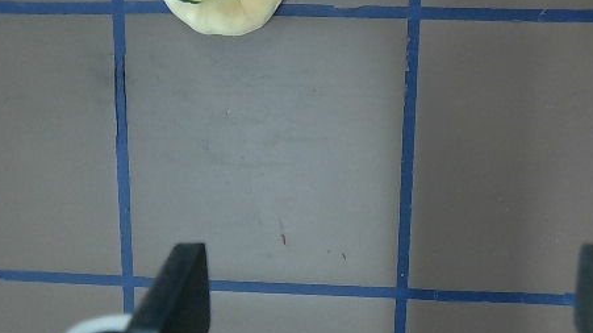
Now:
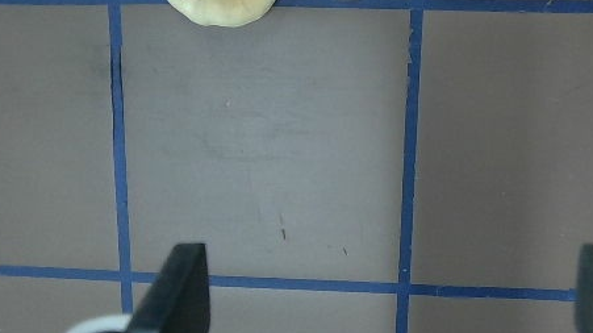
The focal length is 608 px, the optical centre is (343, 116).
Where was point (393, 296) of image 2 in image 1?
[392, 301]
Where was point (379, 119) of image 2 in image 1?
[377, 125]
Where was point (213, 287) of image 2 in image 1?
[214, 291]
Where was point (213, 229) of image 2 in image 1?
[214, 234]
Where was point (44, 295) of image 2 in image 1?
[47, 300]
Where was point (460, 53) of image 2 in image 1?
[457, 61]
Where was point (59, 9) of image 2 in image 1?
[65, 19]
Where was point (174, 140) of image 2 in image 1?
[176, 146]
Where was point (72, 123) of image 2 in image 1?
[77, 129]
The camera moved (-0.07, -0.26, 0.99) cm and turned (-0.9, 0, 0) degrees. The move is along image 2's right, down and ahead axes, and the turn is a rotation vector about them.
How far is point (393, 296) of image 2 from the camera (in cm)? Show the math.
Match in image 1: (392, 301)
Lens distortion: small
Corrected for the turn = (392, 301) rotated by (0.9, 0, 0) degrees = (392, 291)
Parallax in y = 291 - 296 = -5 px, too small to triangulate
Depth ≈ 50.0 cm
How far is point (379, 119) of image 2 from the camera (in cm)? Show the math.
Match in image 1: (377, 125)
Lens distortion: small
Corrected for the turn = (377, 125) rotated by (0.9, 0, 0) degrees = (377, 115)
Parallax in y = 115 - 119 = -4 px, too small to triangulate
Depth ≈ 48.1 cm
